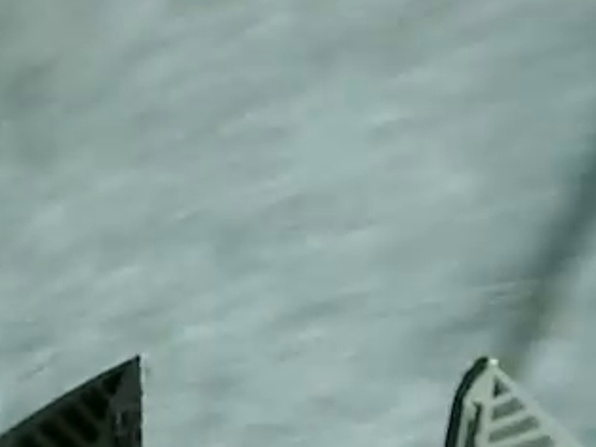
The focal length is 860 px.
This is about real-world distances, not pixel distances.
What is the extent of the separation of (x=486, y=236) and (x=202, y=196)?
0.211 feet

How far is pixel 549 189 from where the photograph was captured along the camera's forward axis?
7.94 inches

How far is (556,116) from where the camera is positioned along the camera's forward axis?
0.649 ft

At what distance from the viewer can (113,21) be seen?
0.187m

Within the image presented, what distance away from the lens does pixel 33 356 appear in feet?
0.663

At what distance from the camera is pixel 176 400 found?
0.681 feet

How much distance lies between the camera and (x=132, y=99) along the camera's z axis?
0.625 ft

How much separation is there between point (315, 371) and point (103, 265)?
0.056 meters

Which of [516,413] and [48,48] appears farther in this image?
[48,48]

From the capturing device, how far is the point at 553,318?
0.210 m

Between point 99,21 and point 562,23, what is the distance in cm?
9.8

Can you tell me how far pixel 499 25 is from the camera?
19.3 centimetres

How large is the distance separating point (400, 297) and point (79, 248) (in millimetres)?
76

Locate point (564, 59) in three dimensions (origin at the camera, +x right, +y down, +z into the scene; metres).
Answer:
(0.056, -0.034, 0.196)

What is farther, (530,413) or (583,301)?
(583,301)

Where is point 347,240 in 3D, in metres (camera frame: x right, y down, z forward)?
(0.011, 0.004, 0.201)

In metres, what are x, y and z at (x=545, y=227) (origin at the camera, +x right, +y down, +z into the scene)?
(0.054, 0.001, 0.204)

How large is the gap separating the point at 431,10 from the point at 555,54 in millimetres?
28

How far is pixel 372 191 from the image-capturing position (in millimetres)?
199

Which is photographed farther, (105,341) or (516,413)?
(105,341)

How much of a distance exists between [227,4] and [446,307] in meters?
0.085
